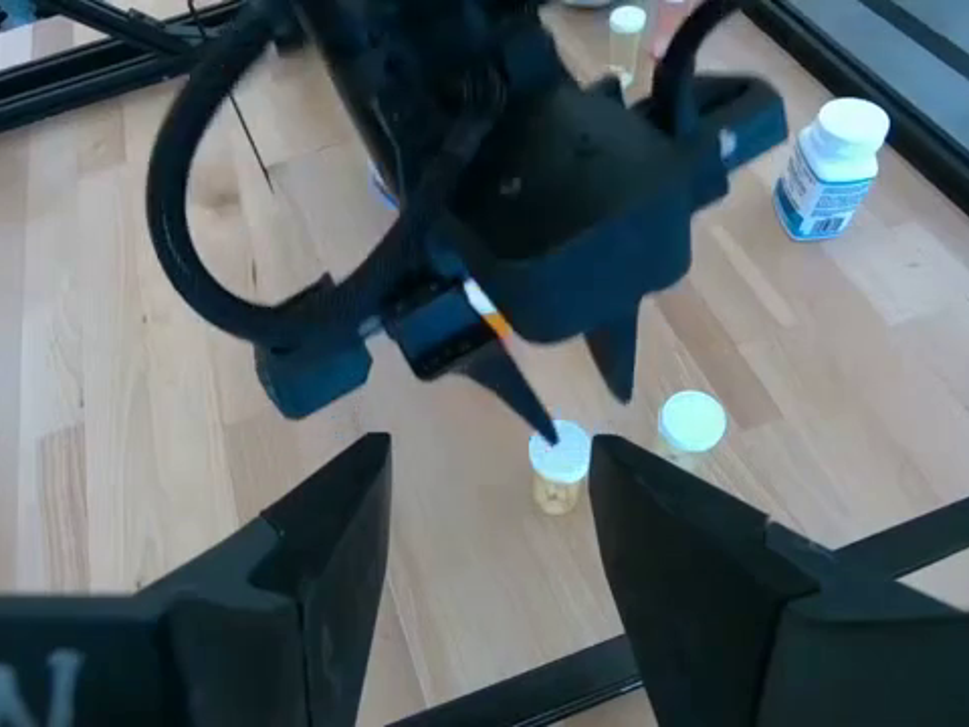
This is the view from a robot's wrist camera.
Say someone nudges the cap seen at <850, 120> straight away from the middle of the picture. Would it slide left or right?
Right.

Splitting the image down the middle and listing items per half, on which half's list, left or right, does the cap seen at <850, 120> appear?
Right.

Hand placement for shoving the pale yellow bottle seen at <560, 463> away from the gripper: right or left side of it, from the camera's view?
Left.

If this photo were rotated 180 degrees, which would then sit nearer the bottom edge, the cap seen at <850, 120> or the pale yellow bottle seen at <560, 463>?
The cap.

